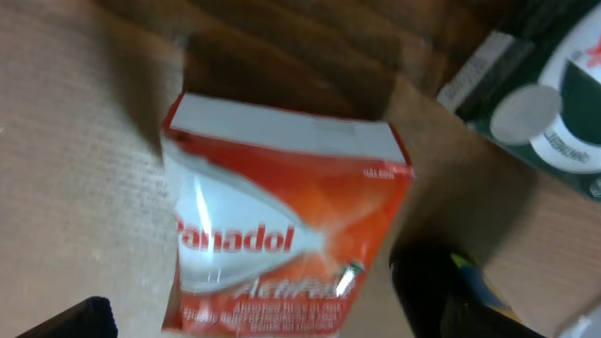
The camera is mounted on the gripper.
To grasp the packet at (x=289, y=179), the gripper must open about 62 millimetres.
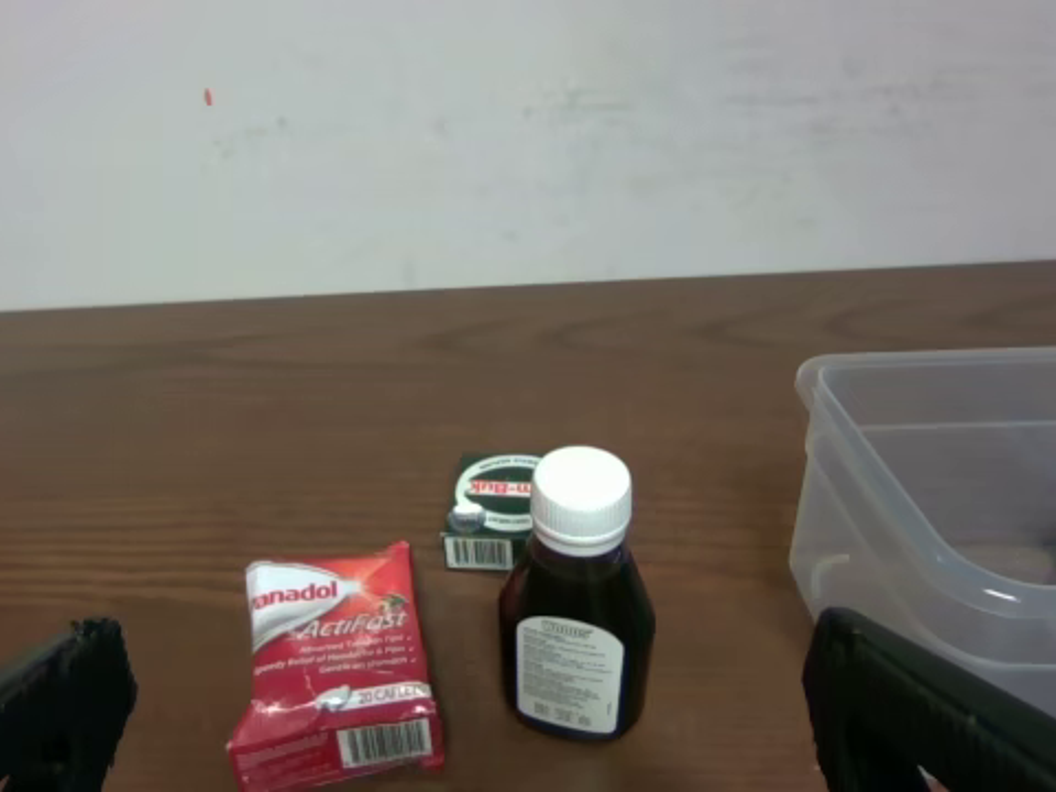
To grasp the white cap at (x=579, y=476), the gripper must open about 29 millimetres.
